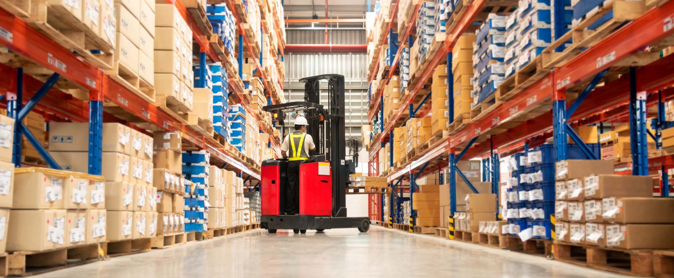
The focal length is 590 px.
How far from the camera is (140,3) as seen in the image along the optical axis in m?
5.82

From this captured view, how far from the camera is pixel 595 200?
432cm

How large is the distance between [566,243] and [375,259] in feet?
5.12

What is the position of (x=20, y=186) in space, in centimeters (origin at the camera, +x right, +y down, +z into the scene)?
(-205, 31, 383)

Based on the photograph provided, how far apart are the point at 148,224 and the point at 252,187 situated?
16.7 m

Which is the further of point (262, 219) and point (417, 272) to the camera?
point (262, 219)

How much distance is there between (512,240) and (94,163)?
4.26 meters

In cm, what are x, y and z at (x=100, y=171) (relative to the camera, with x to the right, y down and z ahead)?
(-199, 27, 498)

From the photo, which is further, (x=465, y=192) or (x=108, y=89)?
(x=465, y=192)

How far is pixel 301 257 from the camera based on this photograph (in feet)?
16.7

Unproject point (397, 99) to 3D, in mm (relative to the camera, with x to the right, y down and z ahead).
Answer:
(1424, -935, 14047)

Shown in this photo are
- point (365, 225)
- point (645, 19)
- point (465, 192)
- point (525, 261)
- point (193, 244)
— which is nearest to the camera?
point (645, 19)

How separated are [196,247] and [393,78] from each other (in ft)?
27.0

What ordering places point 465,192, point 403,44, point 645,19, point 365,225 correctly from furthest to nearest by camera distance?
point 403,44 → point 365,225 → point 465,192 → point 645,19

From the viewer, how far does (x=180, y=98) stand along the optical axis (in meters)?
7.03

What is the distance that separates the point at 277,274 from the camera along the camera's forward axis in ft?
12.3

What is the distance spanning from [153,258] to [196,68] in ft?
14.9

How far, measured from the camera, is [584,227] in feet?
14.7

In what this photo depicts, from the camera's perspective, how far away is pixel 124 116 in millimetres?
6641

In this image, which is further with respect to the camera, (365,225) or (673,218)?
(365,225)

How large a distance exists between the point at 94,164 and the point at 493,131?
16.2ft

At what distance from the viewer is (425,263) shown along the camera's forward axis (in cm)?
458

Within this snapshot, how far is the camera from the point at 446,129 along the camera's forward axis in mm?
9070
